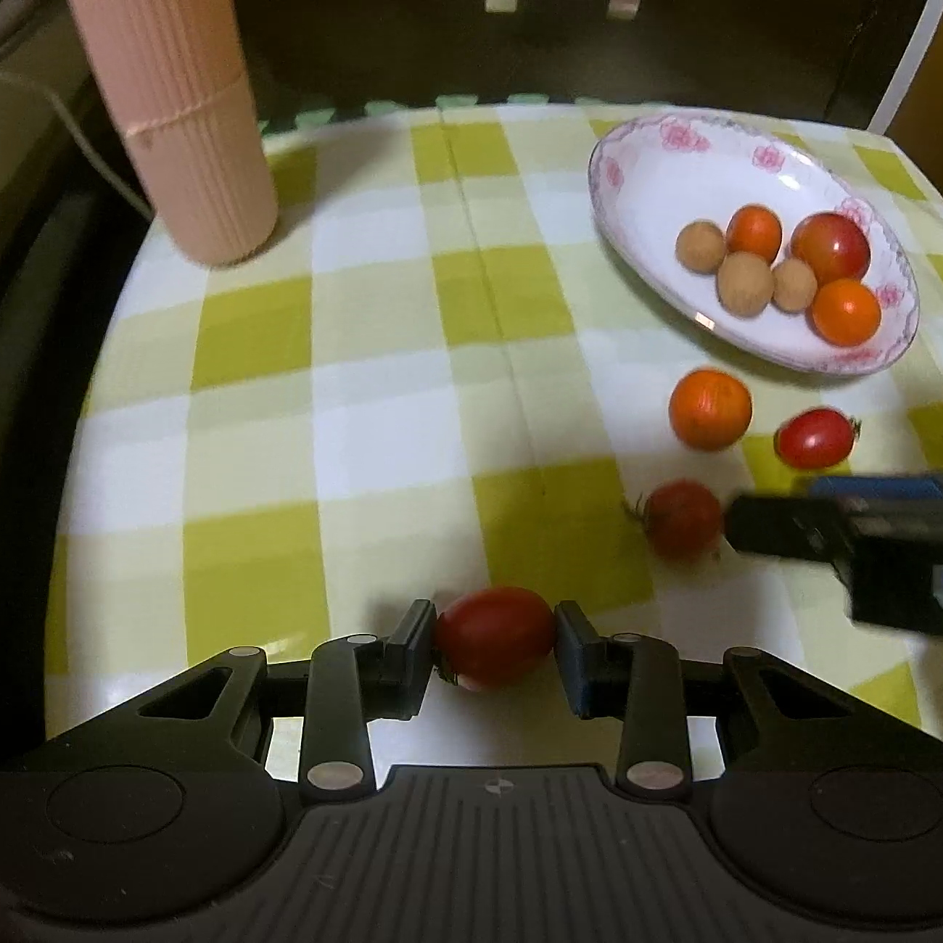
Q: How broad is the red tomato located at column 493, row 633?
a) 1 cm
b) 3 cm
c) 2 cm
A: b)
Q: Which object, the red tomato located at column 493, row 633 or the small orange fruit located at column 711, row 407, has more distance to the camera?
a) the small orange fruit
b) the red tomato
A: a)
Q: Depth reading at the plum tomato located at column 679, row 519?
a) 47 cm
b) 17 cm
c) 78 cm
d) 29 cm
A: b)
